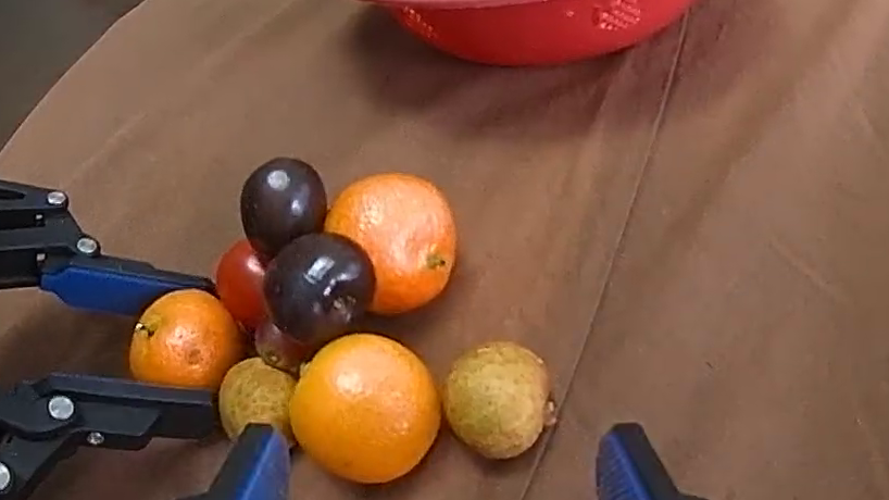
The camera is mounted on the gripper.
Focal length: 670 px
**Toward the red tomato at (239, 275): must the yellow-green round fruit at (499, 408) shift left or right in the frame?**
left

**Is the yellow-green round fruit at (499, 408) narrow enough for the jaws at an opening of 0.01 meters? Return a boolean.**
false

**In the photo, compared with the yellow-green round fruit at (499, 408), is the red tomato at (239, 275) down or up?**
up

